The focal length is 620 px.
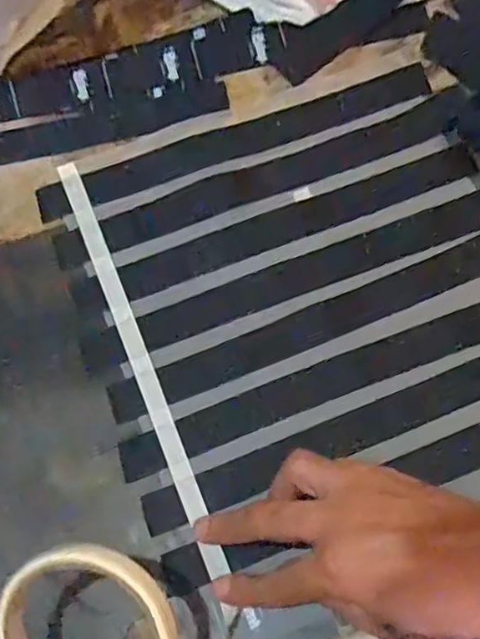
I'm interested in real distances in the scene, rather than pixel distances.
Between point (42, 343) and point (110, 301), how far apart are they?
49mm

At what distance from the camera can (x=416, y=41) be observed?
0.46 m

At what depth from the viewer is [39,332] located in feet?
1.33

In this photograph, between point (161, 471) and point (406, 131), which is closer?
point (161, 471)

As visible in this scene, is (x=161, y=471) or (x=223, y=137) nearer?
(x=161, y=471)

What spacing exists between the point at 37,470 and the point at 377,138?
12.25 inches

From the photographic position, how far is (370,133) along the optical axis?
1.470 feet

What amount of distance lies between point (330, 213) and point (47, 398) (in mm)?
219

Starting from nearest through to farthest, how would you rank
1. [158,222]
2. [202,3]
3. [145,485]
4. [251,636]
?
[251,636] → [145,485] → [158,222] → [202,3]

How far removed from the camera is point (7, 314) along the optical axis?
0.41 meters

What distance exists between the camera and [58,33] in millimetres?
483

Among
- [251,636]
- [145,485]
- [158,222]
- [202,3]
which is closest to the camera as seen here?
[251,636]

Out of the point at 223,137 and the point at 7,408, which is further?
the point at 223,137

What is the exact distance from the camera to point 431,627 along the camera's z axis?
0.829ft

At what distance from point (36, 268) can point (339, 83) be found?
241 mm

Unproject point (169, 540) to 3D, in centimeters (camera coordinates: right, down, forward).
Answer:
(-4.1, 12.9, 34.8)

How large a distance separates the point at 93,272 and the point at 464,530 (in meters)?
0.28

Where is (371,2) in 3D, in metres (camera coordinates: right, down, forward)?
(0.093, -0.213, 0.465)

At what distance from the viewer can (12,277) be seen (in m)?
0.42

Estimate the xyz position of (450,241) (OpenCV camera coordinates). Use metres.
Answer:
(0.139, -0.050, 0.414)

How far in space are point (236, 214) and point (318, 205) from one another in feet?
0.18

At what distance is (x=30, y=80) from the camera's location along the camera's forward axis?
46.7 cm

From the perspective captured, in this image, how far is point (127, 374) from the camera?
39.1 centimetres
